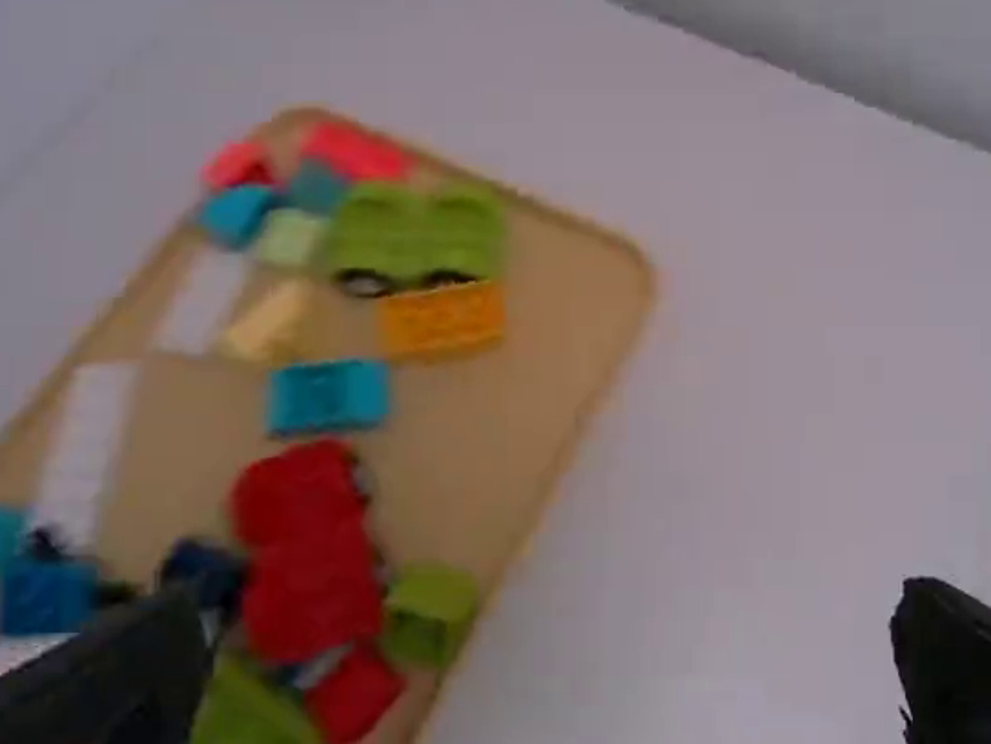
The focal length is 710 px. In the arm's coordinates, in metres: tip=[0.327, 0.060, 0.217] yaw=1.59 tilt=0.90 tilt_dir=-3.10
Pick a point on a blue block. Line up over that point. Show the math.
Blue block: pixel (46, 597)
Going straight down, the gripper lands at: (568, 675)
Gap right in the image ≈ -0.236 m
Gap up in the image ≈ 0.032 m
Image right, in the arm's axes = (cos(yaw), sin(yaw)) = (cos(1.59), sin(1.59)) = (-0.019, 1.000)
Image up, in the arm's axes = (-sin(yaw), cos(yaw)) = (-1.000, -0.019)
Move = gap right * image right + gap up * image up = -0.236 * (-0.019, 1.000) + 0.032 * (-1.000, -0.019) = (-0.028, -0.237) m
Goal = tip + move = (0.327, 0.060) + (-0.028, -0.237) = (0.299, -0.177) m
Length of the move = sqrt((-0.028)^2 + (-0.237)^2) = 0.239 m
Lined up to begin with (within 0.02 m)? 0.239 >= 0.02, so no
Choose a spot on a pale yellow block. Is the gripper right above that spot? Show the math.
Pale yellow block: pixel (265, 336)
Going straight down, the gripper lands at: (568, 675)
Gap right in the image ≈ -0.151 m
Gap up in the image ≈ 0.156 m
Image right, in the arm's axes = (cos(yaw), sin(yaw)) = (cos(1.59), sin(1.59)) = (-0.019, 1.000)
Image up, in the arm's axes = (-sin(yaw), cos(yaw)) = (-1.000, -0.019)
Move = gap right * image right + gap up * image up = -0.151 * (-0.019, 1.000) + 0.156 * (-1.000, -0.019) = (-0.153, -0.154) m
Goal = tip + move = (0.327, 0.060) + (-0.153, -0.154) = (0.174, -0.094) m
Length of the move = sqrt((-0.153)^2 + (-0.154)^2) = 0.217 m
Lined up (within 0.02 m)? 0.217 >= 0.02, so no
